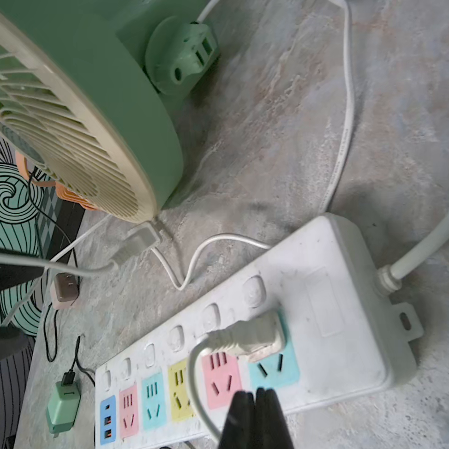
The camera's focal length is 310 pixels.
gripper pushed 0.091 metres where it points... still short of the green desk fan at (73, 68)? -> Yes.
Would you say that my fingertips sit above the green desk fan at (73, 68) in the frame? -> No.
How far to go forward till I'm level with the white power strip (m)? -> Counting only the direction the gripper points, the white power strip is ahead of the jaw tips by 0.034 metres.
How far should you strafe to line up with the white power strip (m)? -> The left/right gap between the gripper fingers and the white power strip measures 0.041 metres to the right.
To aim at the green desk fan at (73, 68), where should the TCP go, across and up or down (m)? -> To center the green desk fan at (73, 68) on the tool axis, the gripper moves 0.102 metres to the left and 0.085 metres up.
